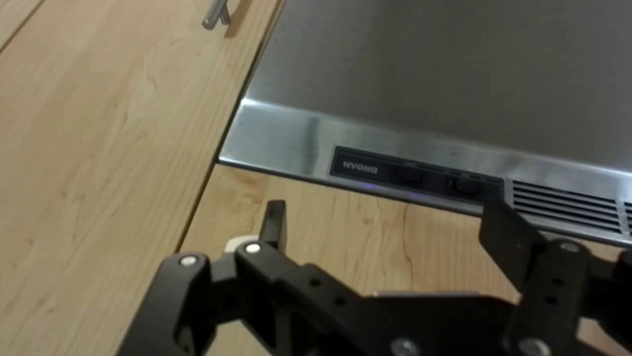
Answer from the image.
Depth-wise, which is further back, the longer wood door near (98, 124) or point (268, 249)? the longer wood door near (98, 124)
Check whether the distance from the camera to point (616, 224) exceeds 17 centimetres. yes
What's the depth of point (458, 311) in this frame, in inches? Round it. 4 inches
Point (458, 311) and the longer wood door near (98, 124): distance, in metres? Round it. 0.35 metres
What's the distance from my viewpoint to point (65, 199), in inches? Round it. 12 inches
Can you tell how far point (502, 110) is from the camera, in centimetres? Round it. 34 centimetres
